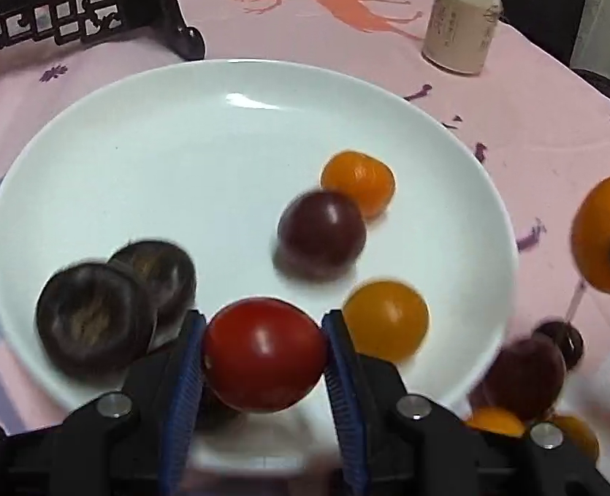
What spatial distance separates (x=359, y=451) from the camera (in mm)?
79

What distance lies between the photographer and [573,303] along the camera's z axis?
0.221 meters

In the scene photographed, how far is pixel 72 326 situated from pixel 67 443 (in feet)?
0.276

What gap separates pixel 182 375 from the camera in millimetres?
93

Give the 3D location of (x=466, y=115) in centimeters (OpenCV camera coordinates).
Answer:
(13.2, -10.4, 33.6)

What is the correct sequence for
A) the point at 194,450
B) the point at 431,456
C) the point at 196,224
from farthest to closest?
the point at 196,224 → the point at 194,450 → the point at 431,456

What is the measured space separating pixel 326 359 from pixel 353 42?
1.213 ft

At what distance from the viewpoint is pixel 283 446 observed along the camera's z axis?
0.144m

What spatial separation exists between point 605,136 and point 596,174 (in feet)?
0.252

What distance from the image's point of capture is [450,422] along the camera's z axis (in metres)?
0.078

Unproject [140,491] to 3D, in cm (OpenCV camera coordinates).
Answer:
(-2.7, 4.3, 6.6)

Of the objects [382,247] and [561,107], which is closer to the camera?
[382,247]

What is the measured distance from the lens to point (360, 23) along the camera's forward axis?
1.438 feet

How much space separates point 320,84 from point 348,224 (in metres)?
0.139

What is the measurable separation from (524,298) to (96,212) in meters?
0.235

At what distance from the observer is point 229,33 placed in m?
0.391

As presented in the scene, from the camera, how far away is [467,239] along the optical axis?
0.225 m

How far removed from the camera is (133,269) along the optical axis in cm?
15.4

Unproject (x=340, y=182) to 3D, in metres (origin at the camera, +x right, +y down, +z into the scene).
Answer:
(0.018, -0.032, 0.221)

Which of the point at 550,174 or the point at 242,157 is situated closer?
the point at 242,157

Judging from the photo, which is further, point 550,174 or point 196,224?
point 550,174

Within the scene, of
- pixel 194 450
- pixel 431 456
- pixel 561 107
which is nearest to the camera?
pixel 431 456
